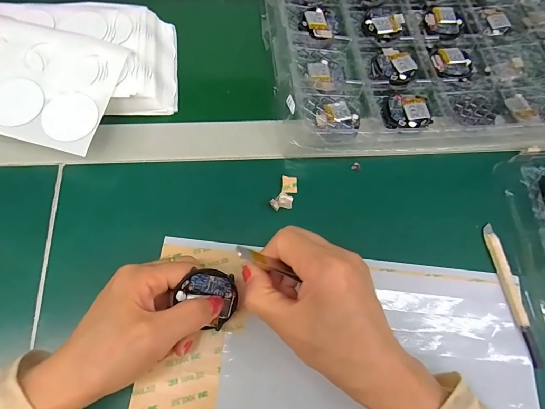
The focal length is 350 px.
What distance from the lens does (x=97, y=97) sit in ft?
0.936

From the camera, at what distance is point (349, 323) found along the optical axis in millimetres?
195

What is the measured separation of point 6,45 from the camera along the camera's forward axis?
297 millimetres

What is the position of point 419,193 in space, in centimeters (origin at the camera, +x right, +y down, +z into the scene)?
(13.7, -1.1, 32.8)

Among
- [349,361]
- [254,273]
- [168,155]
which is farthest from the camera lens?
[168,155]

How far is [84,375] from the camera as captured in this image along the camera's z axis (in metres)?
0.194

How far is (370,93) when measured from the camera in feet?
1.105

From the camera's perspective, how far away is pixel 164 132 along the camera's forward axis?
32.2 cm

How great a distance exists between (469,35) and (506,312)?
28.4cm

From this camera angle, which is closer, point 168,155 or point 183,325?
point 183,325

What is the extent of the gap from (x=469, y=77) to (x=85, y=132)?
36.4 cm

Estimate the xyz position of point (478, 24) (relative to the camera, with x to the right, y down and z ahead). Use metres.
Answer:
(0.223, -0.196, 0.383)

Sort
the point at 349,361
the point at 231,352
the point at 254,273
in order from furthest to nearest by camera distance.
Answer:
the point at 231,352 → the point at 254,273 → the point at 349,361

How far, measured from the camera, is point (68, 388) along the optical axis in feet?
0.631

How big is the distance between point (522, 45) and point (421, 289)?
29.9 cm

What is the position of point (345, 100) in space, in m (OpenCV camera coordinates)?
(0.070, -0.100, 0.337)

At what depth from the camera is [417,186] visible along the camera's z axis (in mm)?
328

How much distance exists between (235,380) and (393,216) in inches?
7.93

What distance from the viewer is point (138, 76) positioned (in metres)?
0.307

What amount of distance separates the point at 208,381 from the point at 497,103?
367 millimetres

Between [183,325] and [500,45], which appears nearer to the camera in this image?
[183,325]

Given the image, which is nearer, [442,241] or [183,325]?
[183,325]

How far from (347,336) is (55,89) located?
0.968 ft
